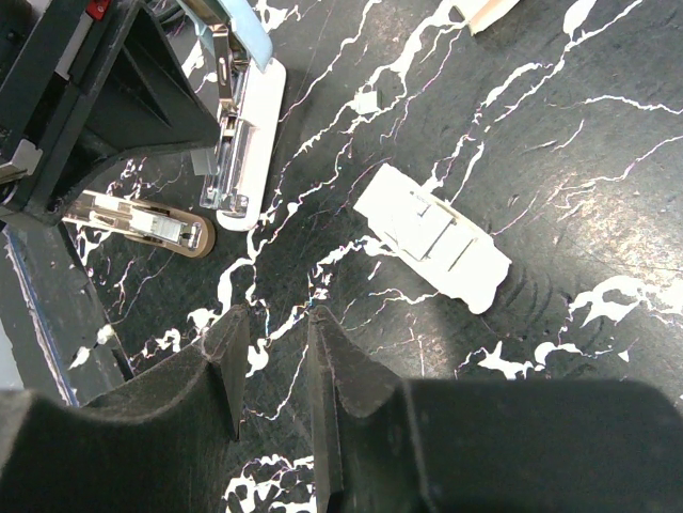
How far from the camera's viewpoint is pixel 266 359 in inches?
10.69

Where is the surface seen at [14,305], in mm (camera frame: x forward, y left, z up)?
(405, 307, -45)

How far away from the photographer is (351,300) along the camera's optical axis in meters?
0.249

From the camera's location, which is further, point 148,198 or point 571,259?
point 148,198

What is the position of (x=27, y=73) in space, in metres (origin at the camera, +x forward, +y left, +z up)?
(0.131, 0.095, 0.056)

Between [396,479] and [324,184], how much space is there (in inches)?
9.01

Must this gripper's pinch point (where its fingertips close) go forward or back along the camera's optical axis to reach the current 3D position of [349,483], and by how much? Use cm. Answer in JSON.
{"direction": "back", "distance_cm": 8.9}

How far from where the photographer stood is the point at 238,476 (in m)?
0.275

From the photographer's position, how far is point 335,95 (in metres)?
0.263

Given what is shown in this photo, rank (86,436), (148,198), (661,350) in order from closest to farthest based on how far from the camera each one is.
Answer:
(86,436) < (661,350) < (148,198)

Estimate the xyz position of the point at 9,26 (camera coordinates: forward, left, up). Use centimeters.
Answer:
(13.5, 10.4, 7.2)

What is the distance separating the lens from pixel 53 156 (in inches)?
5.65

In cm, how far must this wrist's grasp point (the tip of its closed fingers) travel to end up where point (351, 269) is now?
10.7

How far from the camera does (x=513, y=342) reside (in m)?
0.211

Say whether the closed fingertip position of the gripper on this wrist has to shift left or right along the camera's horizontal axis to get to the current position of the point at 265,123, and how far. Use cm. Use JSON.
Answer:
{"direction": "left", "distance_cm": 2.4}

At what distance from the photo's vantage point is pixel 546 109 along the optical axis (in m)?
0.213

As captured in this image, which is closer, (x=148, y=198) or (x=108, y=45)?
(x=108, y=45)

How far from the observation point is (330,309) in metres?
0.254

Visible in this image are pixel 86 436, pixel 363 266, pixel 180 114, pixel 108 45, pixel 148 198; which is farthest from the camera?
pixel 148 198

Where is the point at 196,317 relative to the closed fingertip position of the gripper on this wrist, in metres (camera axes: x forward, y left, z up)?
(0.151, 0.075, -0.021)

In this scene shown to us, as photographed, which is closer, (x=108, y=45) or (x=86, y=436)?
(x=86, y=436)

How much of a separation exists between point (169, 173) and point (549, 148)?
240 millimetres

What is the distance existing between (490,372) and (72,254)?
1.112 ft

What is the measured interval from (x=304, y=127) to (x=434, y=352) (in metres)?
0.145

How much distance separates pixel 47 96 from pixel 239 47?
12.5 centimetres

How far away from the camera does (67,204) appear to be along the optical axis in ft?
0.491

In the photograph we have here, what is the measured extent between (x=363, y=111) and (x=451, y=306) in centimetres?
11.4
